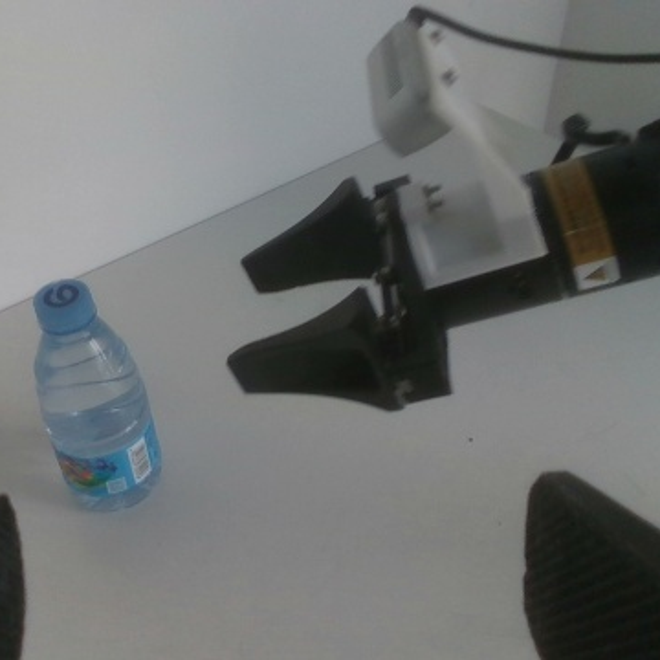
How far does the arm still need to advance before the fingertips are even with the bottle in inches? A rough figure will do.
13

Which side of the fingers is the bottle on, and how far over in inches? A rough figure will do. Use signs: + is right.
-4

